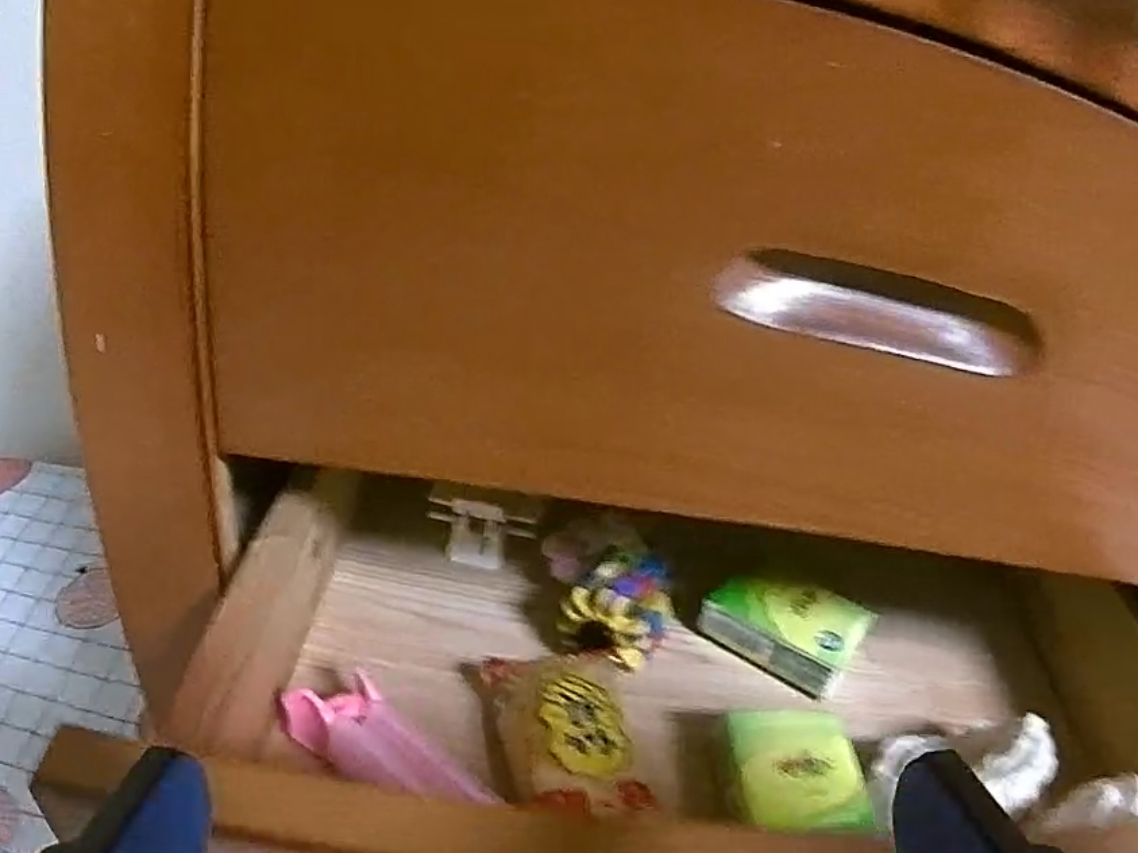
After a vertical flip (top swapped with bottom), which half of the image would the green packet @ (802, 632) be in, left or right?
right
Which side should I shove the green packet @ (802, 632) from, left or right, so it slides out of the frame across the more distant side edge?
right
